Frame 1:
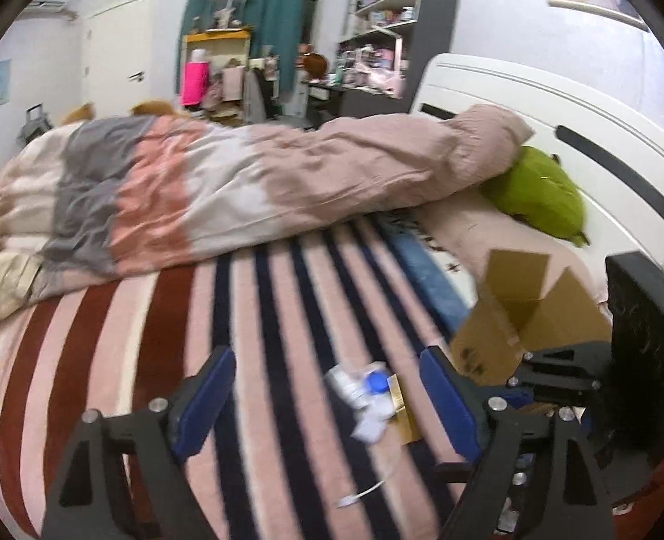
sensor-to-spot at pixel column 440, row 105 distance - 108.3 centimeters
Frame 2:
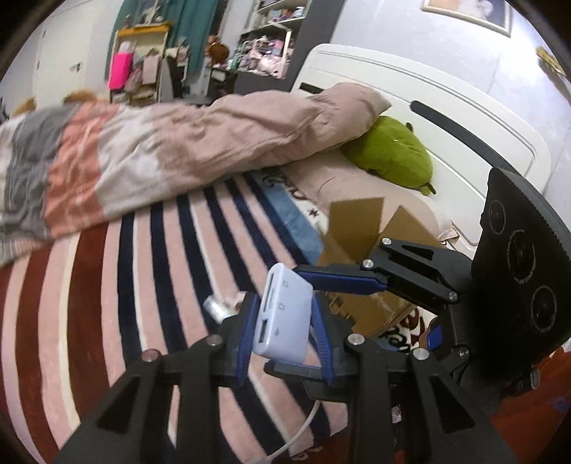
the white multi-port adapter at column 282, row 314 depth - 10.2 centimeters
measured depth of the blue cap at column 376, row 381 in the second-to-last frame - 30.0 centimeters
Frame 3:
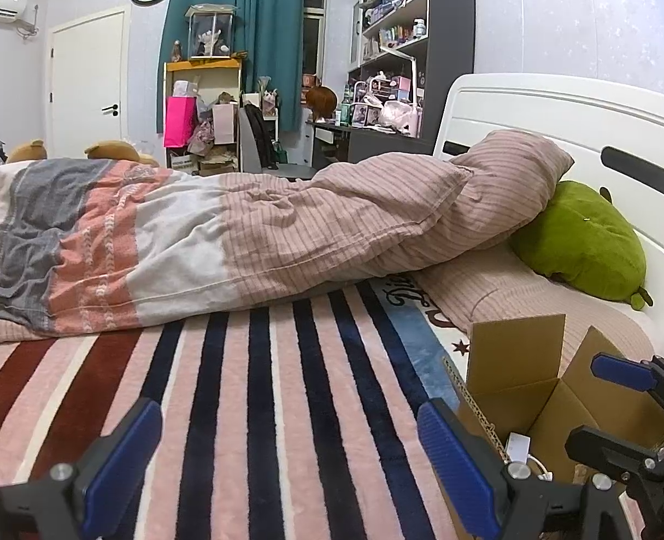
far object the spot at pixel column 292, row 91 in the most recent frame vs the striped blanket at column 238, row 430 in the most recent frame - the spot at pixel column 292, row 91 in the most recent frame
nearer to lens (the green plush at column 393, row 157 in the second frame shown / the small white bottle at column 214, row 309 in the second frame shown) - the small white bottle
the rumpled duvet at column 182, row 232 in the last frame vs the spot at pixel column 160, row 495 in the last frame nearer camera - the spot at pixel column 160, row 495 in the last frame
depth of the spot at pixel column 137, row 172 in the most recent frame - 62.8 centimeters
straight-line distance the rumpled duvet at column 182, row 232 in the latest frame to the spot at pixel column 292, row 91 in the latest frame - 244.0 centimeters
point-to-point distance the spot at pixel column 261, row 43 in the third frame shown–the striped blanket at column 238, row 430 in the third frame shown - 286.7 centimeters
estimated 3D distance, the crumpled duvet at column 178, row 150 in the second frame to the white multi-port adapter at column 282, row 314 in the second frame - 46.0 centimeters
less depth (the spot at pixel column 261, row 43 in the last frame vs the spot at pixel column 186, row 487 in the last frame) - the spot at pixel column 186, row 487 in the last frame
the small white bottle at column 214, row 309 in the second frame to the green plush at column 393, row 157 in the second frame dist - 65.1 centimeters
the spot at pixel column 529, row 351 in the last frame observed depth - 28.1 centimeters
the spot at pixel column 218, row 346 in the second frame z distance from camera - 7.4 centimeters
